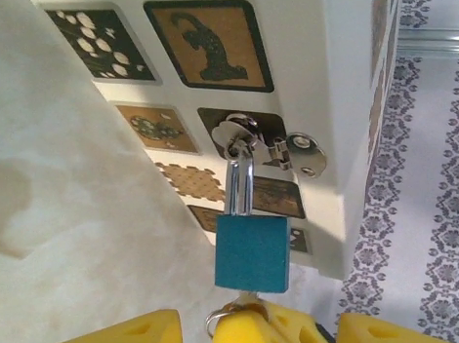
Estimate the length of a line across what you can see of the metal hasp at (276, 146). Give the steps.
Physical size ≈ 3.7 cm
Edge pixels: (212, 131), (326, 158)
Size in pixels = √((326 - 212)² + (158 - 131)²) = 117 px
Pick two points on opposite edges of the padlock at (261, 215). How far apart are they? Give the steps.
Physical size ≈ 2.0 cm
Edge pixels: (224, 214), (285, 217)
Size in pixels = √((285 - 224)² + (217 - 214)²) = 61 px
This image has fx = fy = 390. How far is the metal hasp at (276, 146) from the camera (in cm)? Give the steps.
Distance from the camera = focal length × physical size / size in pixels = 390 × 3.7 / 117 = 12.3 cm
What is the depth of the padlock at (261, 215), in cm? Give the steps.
Distance from the camera = focal length × physical size / size in pixels = 390 × 2.0 / 61 = 12.8 cm
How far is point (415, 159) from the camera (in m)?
0.70
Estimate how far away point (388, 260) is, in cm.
67.6
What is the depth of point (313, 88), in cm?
9.2
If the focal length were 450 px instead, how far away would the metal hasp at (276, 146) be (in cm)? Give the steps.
Distance from the camera = focal length × physical size / size in pixels = 450 × 3.7 / 117 = 14.2 cm
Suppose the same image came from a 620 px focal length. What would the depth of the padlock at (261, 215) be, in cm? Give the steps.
Distance from the camera = focal length × physical size / size in pixels = 620 × 2.0 / 61 = 20.3 cm
